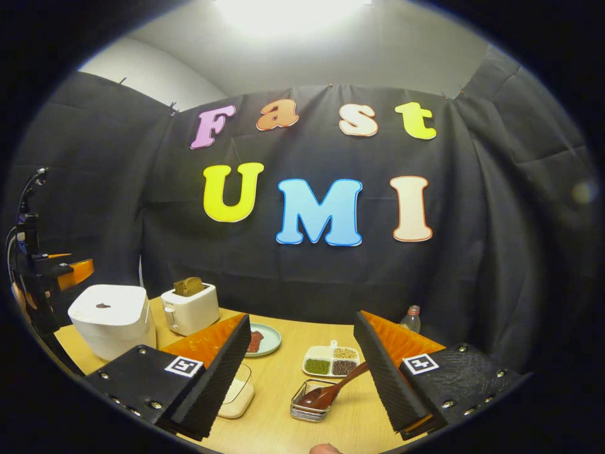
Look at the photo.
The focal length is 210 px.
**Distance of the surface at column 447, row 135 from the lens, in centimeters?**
71.9

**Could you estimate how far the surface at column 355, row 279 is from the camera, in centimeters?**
76.9

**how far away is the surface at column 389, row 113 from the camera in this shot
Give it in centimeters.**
82.0

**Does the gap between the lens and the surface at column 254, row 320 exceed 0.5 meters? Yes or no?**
yes

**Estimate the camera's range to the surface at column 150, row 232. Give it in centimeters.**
100.8

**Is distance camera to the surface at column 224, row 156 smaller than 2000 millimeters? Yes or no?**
yes

